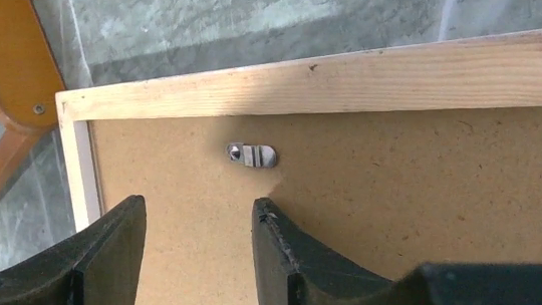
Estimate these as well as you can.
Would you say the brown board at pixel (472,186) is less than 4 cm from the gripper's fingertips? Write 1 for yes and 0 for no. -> 0
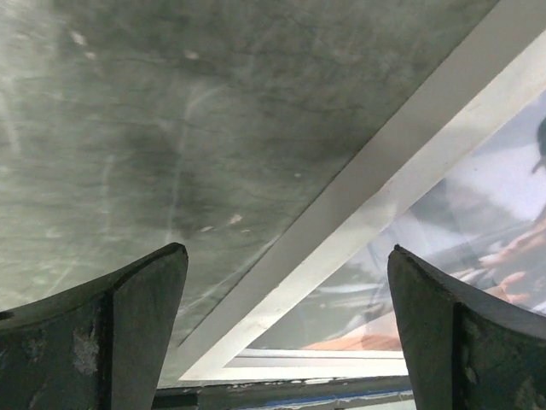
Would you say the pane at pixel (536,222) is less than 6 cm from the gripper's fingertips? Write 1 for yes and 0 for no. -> 0
